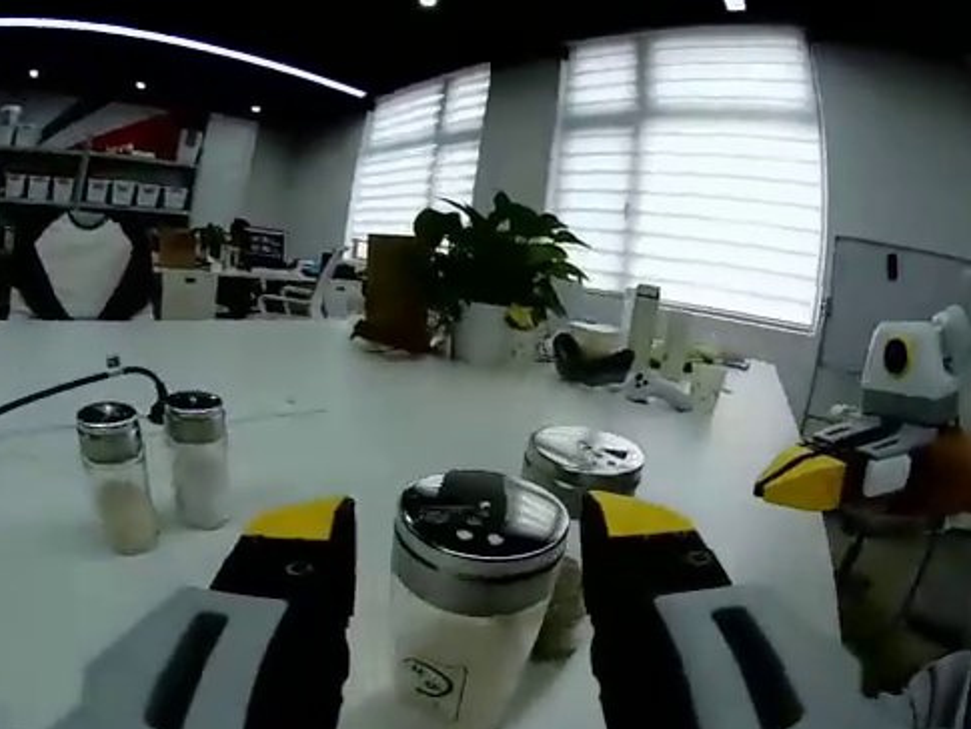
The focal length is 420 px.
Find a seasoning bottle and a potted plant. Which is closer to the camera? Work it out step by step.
Seasoning bottle: at (193, 413), depth: about 21.3 cm
Potted plant: at (495, 263), depth: about 85.9 cm
Comparison: 21.3 < 85.9
Closer: seasoning bottle
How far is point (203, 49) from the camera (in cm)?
238.4
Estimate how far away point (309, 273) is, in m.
3.168
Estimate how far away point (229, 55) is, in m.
2.552
